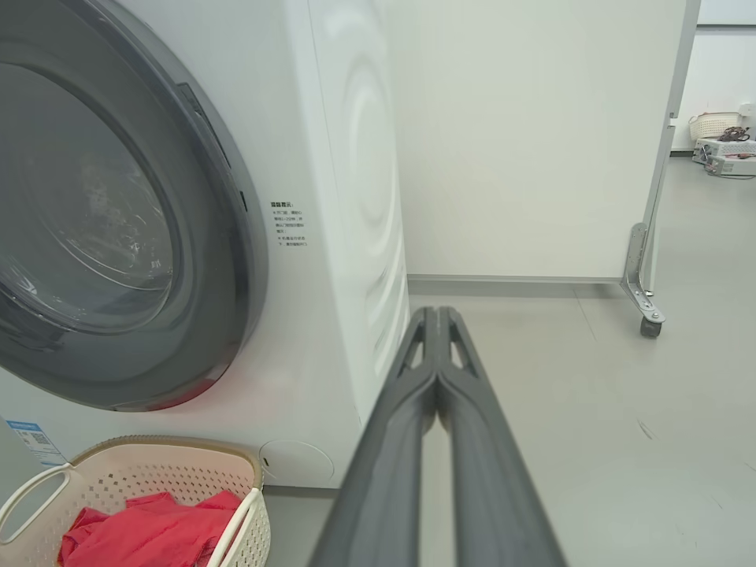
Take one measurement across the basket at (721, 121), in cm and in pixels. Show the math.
True size ≈ 36.4 cm
Endpoints: (690, 130), (741, 117)
Apparent size = √((741 − 690)² + (130 − 117)²) = 53 px
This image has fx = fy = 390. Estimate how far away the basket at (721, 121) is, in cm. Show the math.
Depth = focal length × true size / apparent size = 390 × 36.4 / 53 = 267.8 cm
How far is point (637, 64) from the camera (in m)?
0.785
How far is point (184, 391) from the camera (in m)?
0.446
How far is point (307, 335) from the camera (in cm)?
45.1
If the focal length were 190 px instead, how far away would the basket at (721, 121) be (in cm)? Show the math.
Depth = focal length × true size / apparent size = 190 × 36.4 / 53 = 130.5 cm
